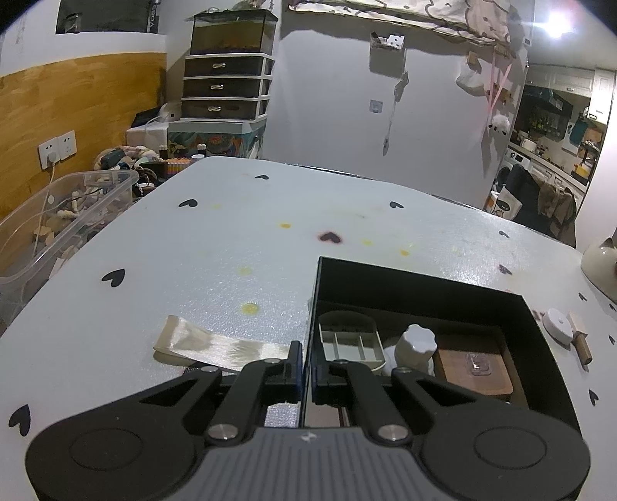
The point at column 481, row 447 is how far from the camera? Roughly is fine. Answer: 5cm
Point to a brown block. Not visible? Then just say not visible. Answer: column 474, row 365
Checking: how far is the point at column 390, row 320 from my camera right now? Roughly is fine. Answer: 24cm
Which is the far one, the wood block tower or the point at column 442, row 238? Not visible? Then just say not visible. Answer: not visible
